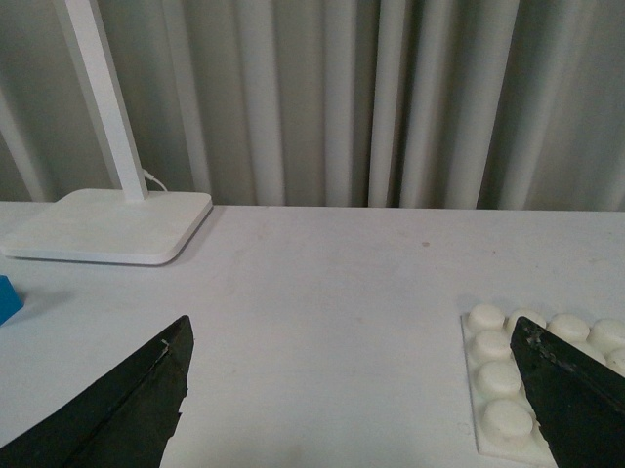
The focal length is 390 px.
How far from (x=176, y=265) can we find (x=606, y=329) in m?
0.404

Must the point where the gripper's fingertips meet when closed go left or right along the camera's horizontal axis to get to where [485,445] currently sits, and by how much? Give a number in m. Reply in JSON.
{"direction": "right", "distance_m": 0.101}

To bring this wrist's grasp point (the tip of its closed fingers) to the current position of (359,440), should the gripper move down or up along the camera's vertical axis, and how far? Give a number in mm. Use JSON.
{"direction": "down", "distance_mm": 107}

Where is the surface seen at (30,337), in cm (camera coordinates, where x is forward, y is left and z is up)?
(32.9, 24.2, -8.5)

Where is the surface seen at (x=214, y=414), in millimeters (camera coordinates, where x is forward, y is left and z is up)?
(266, 68, -121)

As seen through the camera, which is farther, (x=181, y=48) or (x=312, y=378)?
(x=181, y=48)

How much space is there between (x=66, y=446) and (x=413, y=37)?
0.508 meters

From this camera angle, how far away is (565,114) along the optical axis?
1.621ft

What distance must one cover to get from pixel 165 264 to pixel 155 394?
36.9 centimetres

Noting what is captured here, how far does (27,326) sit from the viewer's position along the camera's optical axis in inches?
13.46

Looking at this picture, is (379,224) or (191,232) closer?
(191,232)

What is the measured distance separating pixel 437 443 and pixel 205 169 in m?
0.456

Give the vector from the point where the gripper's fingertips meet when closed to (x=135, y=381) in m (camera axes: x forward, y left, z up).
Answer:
(-0.027, 0.042, -0.005)

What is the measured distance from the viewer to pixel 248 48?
0.481 meters

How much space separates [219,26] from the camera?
1.584 ft

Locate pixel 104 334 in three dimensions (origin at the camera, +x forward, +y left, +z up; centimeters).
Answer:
(33.1, 17.9, -8.3)

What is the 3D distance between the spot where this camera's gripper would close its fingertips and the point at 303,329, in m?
0.243

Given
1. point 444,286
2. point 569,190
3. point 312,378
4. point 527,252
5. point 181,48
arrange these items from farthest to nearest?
point 569,190, point 181,48, point 527,252, point 444,286, point 312,378

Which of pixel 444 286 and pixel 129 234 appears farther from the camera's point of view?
pixel 129 234

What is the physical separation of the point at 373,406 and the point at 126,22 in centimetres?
53.2

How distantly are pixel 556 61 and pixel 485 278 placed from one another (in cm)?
26.6

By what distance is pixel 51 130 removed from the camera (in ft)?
1.879

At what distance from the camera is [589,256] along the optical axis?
1.381ft

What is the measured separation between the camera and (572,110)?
1.620 feet

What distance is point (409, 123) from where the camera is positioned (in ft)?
1.656

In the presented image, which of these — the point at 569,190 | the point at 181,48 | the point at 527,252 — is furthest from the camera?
the point at 569,190

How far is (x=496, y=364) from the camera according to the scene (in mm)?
288
